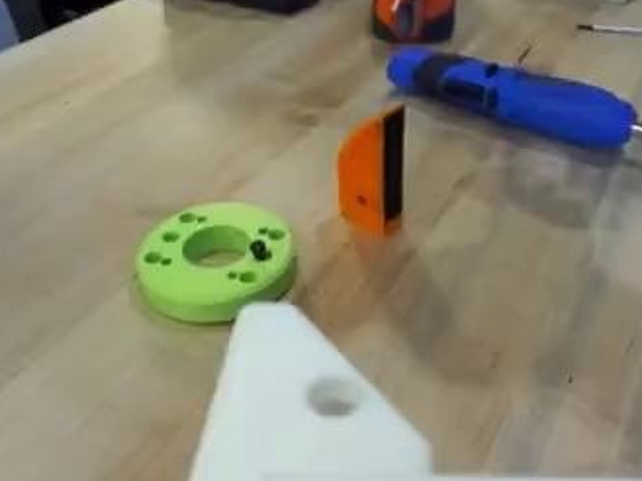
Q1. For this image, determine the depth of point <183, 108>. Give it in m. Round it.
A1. 0.60 meters

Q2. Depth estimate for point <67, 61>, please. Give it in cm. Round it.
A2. 67 centimeters

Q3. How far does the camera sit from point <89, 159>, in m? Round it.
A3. 0.54 meters

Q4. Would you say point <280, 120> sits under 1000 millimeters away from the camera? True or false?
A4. True

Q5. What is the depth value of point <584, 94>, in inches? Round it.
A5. 20 inches

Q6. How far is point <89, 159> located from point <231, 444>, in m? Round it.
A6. 0.45 meters

